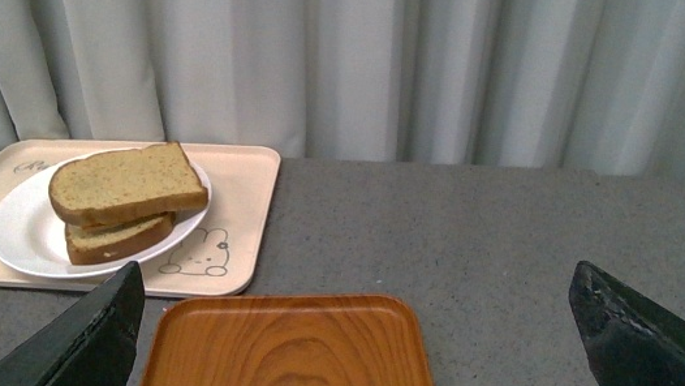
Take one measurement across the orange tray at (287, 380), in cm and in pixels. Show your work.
Actual size ≈ 22.1 cm
Edge pixels: (142, 379), (431, 379)
Size in pixels = 431 - 142 = 289 px
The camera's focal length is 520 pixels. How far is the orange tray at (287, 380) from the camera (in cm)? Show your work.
Distance = focal length · actual size / size in pixels = 520 · 22.1 / 289 = 39.8 cm
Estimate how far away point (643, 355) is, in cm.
7.9
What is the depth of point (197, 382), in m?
0.40
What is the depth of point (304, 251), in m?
0.53
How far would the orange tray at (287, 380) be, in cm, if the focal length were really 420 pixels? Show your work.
Distance = focal length · actual size / size in pixels = 420 · 22.1 / 289 = 32.1 cm
